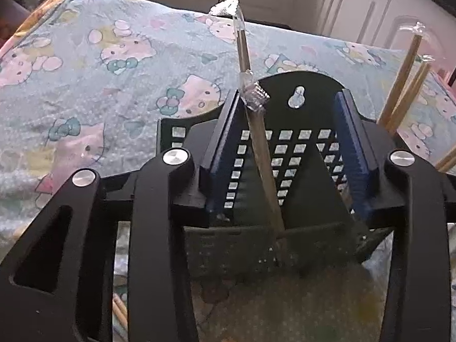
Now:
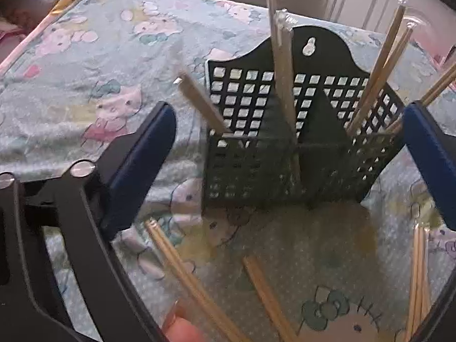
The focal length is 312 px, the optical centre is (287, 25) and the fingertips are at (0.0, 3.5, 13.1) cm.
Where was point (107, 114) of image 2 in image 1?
[64, 163]
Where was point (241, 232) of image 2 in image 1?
[219, 310]
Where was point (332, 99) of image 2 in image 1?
[327, 154]
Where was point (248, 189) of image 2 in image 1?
[223, 266]
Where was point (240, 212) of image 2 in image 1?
[217, 286]
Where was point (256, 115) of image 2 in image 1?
[232, 176]
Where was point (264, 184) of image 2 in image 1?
[243, 262]
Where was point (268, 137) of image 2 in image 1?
[245, 212]
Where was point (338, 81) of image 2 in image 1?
[335, 134]
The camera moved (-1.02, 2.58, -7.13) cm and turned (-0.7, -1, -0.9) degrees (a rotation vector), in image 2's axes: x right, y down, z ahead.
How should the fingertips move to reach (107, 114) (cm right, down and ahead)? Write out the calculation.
Same point in image 1: (64, 163)
Lens distortion: too large to triangulate
Depth ≈ 29.7 cm
Right of the camera ≈ -20.1 cm
Down from the camera ≈ 10.0 cm
Offset = (right, down, depth) - fingertips = (-20.1, 10.0, 29.7) - (0.0, 3.5, 13.1) = (-20.1, 6.5, 16.6) cm
Would the fingertips close on that exact spot? no
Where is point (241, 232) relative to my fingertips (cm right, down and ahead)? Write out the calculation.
Same point in image 1: (219, 310)
Lens distortion: too large to triangulate
Depth ≈ 22.7 cm
Right of the camera ≈ -4.0 cm
Down from the camera ≈ 18.1 cm
Offset = (right, down, depth) - fingertips = (-4.0, 18.1, 22.7) - (0.0, 3.5, 13.1) = (-4.0, 14.6, 9.6) cm
Would the fingertips close on that exact spot? no
